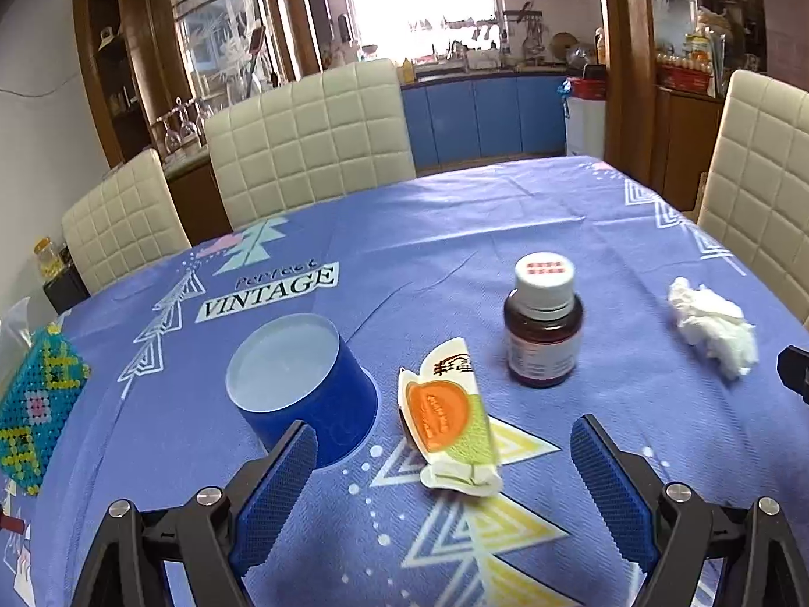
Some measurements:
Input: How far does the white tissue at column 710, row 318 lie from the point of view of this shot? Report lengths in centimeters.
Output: 17.4 cm
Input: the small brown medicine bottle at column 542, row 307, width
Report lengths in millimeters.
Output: 42 mm
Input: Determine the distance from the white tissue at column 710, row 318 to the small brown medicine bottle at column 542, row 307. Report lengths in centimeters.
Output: 11.5 cm
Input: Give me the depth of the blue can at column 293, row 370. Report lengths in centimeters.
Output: 16.9 cm
